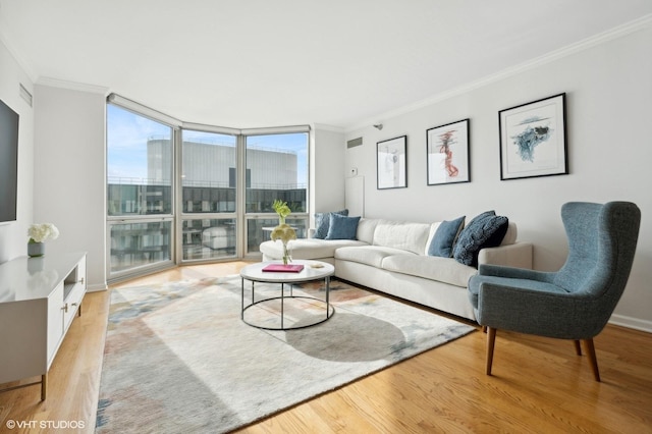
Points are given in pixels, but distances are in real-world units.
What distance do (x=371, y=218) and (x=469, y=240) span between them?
8.54 ft

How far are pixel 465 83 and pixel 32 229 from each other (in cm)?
474

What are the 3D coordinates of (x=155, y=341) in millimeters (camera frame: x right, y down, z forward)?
(-1275, 932, 2412)

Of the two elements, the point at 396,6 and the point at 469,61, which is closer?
the point at 396,6

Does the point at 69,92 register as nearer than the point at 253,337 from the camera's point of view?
No

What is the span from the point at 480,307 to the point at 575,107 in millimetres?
2338

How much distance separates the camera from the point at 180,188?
18.1 ft

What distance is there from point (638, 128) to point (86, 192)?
556 centimetres

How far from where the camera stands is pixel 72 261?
109 inches

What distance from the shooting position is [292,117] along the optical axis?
539 cm

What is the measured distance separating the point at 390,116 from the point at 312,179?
1.78 m

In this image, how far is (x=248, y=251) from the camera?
611cm

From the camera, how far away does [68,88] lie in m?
3.70

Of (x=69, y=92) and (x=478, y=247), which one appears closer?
(x=478, y=247)

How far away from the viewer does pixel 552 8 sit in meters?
2.43

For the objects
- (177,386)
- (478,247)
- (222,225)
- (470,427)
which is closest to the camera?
(470,427)

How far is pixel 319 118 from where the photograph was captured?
5445 mm

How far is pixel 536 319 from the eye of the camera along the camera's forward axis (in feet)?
6.11

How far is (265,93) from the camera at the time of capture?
418cm

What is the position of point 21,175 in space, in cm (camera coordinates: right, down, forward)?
(-300, -41, 319)

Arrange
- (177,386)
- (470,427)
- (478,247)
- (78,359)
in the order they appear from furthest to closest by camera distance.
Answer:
1. (478,247)
2. (78,359)
3. (177,386)
4. (470,427)

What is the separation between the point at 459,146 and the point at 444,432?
3.38 metres

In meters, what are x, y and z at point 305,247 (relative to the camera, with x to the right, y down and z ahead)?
(-0.27, 0.39, 4.22)
